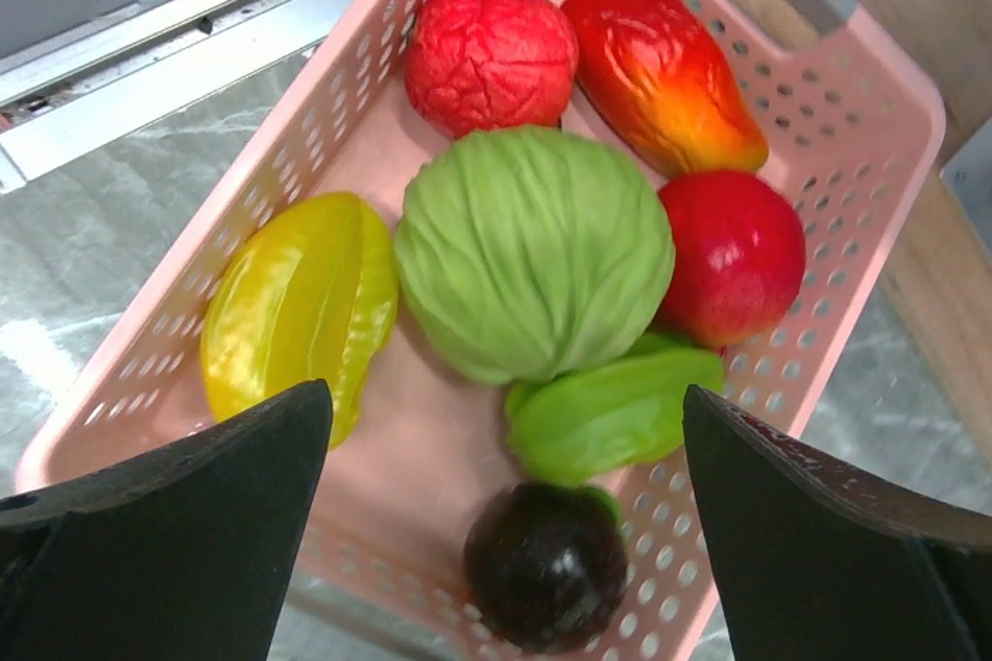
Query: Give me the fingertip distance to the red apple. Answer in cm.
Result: 12.6 cm
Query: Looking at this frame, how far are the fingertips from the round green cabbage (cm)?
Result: 5.2 cm
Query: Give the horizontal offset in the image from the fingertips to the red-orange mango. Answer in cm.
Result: right by 5.9 cm
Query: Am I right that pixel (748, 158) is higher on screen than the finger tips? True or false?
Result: true
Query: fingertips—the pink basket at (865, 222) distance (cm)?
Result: 19.7 cm
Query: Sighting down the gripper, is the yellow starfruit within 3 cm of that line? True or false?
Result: false
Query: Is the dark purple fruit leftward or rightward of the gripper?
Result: right
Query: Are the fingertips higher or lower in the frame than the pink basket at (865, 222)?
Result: lower
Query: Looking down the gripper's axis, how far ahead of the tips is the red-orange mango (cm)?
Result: 15.7 cm
